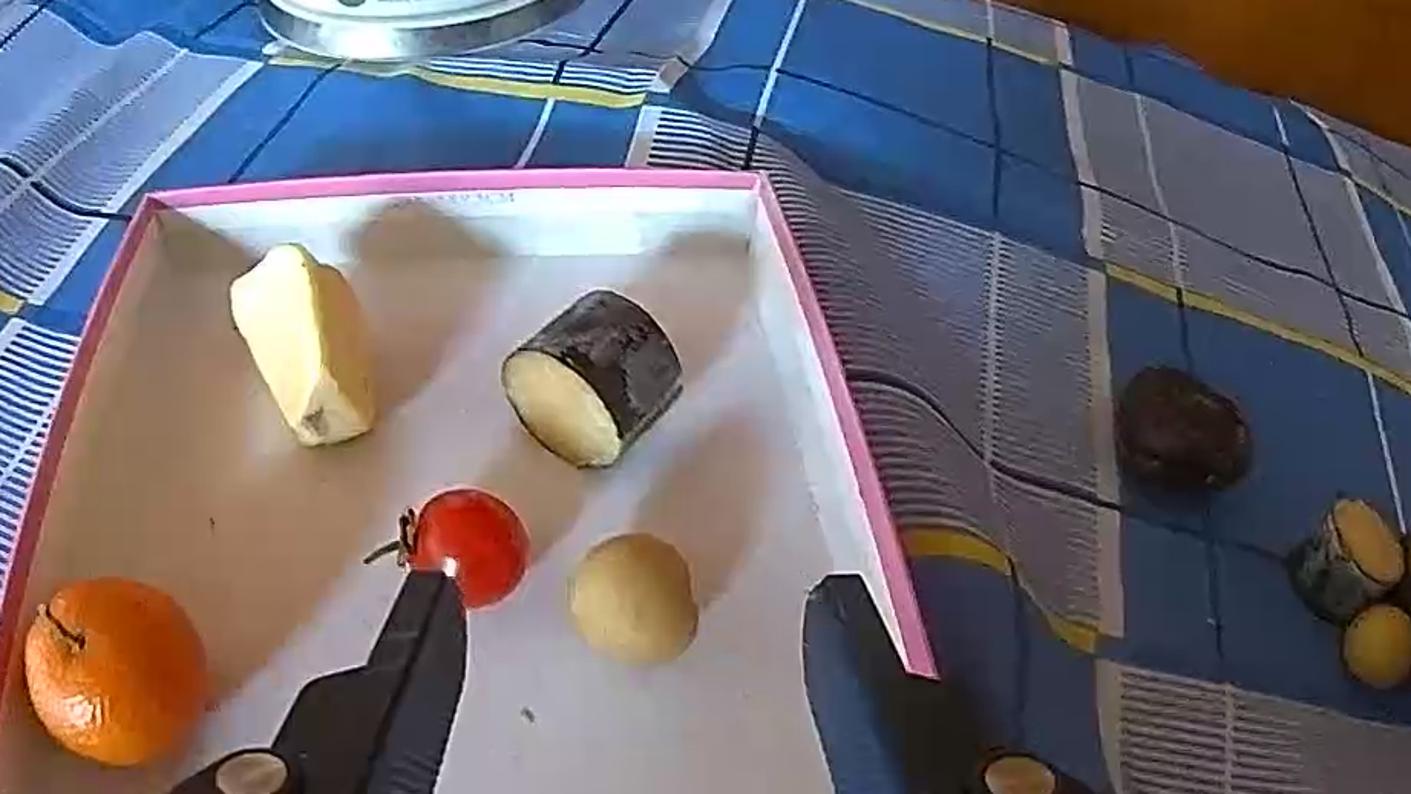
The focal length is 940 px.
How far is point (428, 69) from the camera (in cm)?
35.2
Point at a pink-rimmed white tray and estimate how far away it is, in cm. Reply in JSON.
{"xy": [824, 391], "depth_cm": 22.3}
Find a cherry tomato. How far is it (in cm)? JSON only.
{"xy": [469, 546], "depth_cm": 19.0}
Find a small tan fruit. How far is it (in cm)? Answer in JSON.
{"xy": [635, 595], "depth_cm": 18.4}
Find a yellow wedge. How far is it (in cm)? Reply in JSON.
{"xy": [305, 347], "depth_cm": 21.0}
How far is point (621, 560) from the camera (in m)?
0.188
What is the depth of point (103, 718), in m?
0.149
